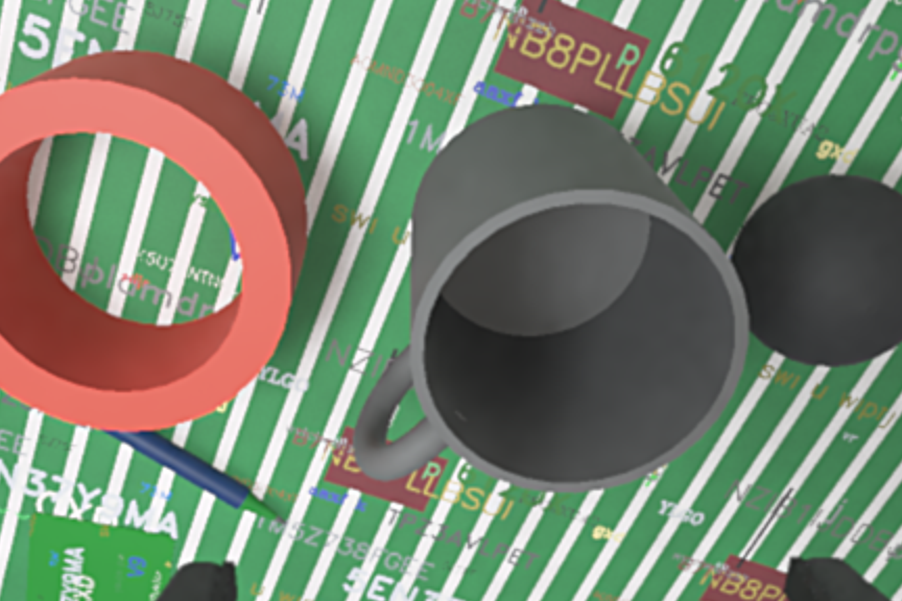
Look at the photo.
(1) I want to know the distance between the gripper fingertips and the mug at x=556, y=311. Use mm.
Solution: Approx. 182 mm
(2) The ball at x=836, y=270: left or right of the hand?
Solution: Right
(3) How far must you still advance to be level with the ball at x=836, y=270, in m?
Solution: Approx. 0.13 m
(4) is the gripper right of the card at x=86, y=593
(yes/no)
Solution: Yes
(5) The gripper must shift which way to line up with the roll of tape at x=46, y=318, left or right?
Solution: Left
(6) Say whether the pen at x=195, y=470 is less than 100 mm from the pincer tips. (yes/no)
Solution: No
